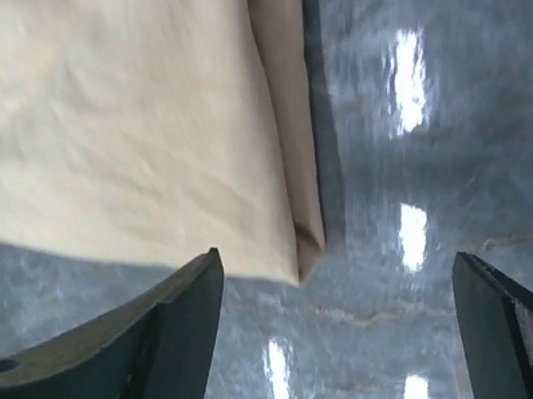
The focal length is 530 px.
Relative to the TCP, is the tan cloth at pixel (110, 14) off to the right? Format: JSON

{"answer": false}

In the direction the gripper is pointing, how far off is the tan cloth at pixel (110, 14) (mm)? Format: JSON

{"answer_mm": 78}

